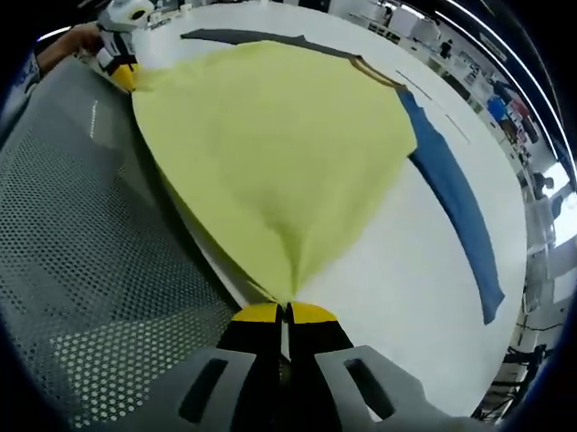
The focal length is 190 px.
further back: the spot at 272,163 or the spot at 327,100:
the spot at 327,100
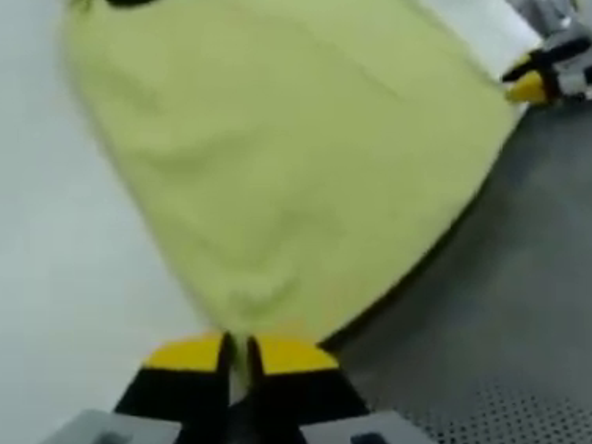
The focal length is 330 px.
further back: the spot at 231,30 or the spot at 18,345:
the spot at 231,30
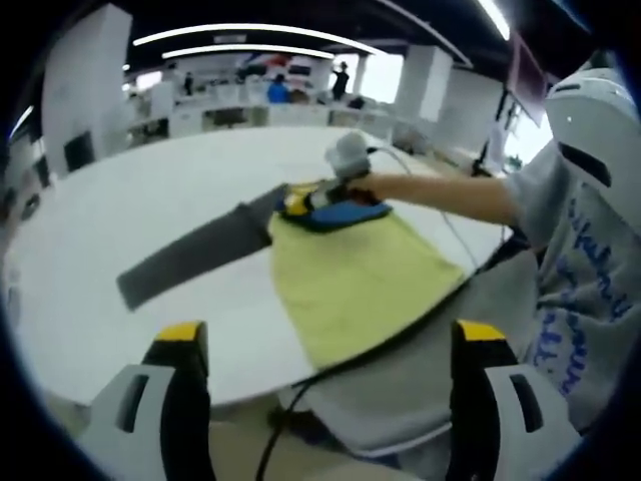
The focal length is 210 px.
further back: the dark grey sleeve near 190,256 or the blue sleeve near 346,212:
the blue sleeve
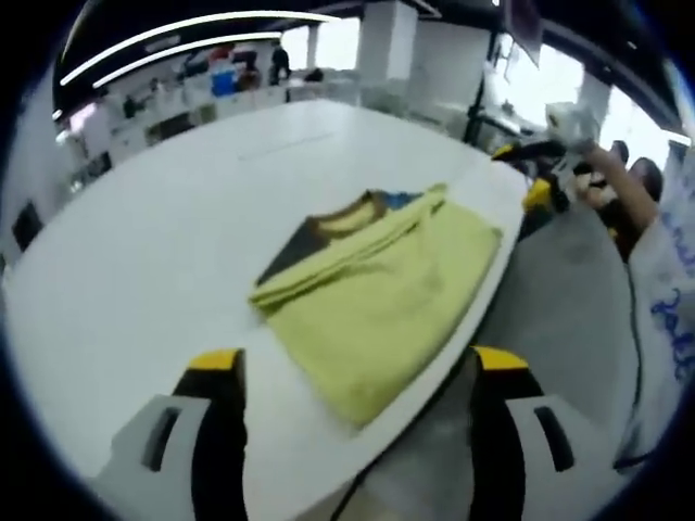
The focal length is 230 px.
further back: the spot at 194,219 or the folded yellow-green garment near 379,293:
the spot at 194,219
